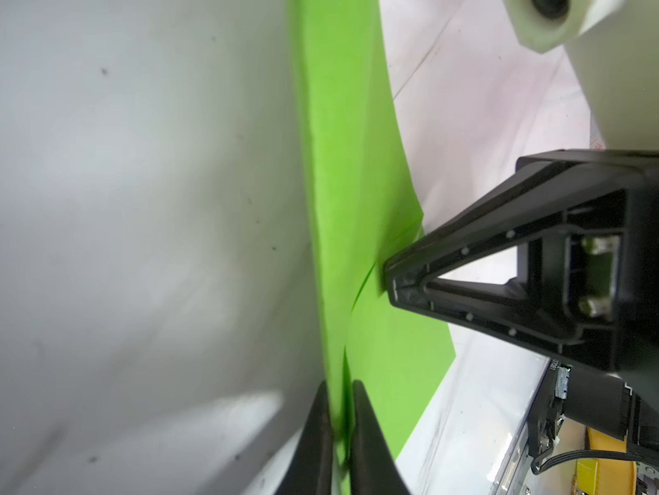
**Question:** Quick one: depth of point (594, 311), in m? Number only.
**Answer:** 0.088

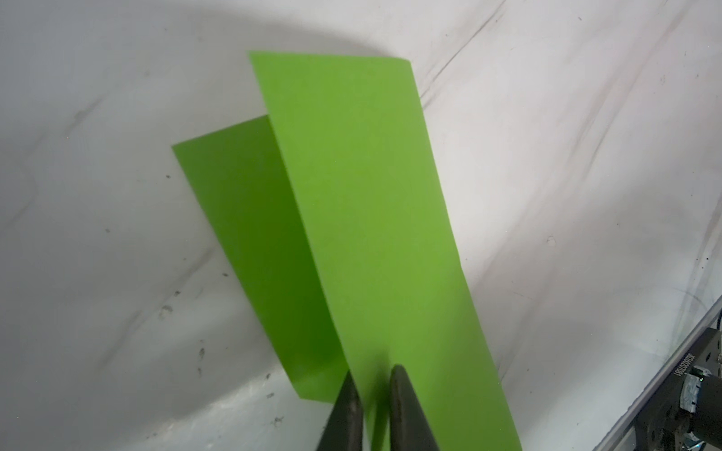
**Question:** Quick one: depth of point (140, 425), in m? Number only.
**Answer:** 0.107

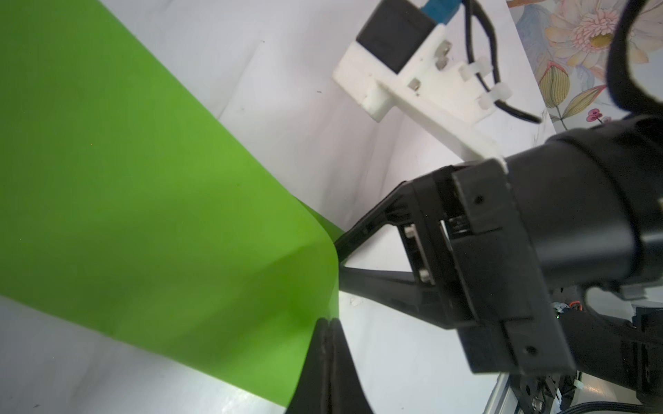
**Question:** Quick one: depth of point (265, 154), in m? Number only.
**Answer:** 0.147

